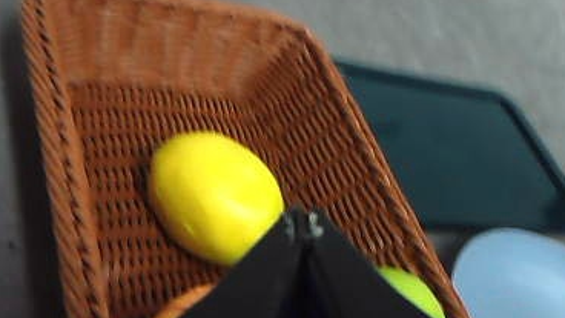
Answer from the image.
Input: Are the gripper fingertips closer than 20 cm to the brown wicker basket near (115, 66)? Answer yes or no.
Output: no
Input: How deep is the yellow lemon near (212, 195) relative to the fingertips, in the gripper's pointing direction?
Output: approx. 18.7 cm
Input: How far left or right of the fingertips is the yellow lemon near (212, 195)?
Output: 4.4 cm to the left
